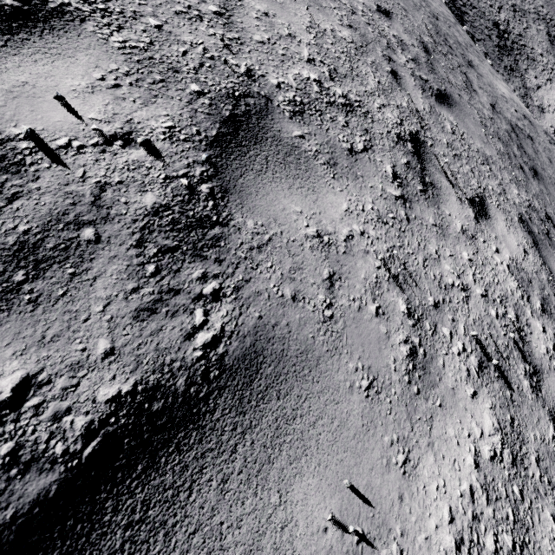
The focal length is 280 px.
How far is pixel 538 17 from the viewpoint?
52344mm

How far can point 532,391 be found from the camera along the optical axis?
207 centimetres

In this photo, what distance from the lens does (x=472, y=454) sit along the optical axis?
60.8 inches

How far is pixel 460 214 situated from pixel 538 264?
4.30ft

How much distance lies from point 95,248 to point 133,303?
0.26 m

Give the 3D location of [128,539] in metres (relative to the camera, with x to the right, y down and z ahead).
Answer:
(-0.42, 0.74, 0.78)

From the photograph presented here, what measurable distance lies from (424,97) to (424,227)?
2718 millimetres

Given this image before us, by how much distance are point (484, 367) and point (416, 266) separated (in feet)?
2.72

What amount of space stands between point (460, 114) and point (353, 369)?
16.8 ft

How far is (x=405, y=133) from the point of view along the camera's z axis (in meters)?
2.98

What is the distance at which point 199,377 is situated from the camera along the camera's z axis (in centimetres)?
103

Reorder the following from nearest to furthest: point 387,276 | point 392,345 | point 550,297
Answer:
point 392,345
point 387,276
point 550,297

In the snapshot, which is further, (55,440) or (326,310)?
(326,310)

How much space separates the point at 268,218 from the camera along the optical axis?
4.95 feet

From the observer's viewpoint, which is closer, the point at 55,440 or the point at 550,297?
the point at 55,440

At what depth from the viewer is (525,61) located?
42.4 meters

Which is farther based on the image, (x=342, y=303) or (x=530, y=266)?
(x=530, y=266)

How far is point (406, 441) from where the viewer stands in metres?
1.39

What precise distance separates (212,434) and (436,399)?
1.32 meters

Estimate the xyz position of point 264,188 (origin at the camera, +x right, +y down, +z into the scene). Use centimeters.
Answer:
(-7, -51, 158)

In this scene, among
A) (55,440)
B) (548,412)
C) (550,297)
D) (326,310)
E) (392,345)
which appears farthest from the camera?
(550,297)

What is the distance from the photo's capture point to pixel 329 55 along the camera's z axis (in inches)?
109

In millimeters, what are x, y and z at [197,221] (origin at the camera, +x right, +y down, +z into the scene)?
(-371, -258, 1282)
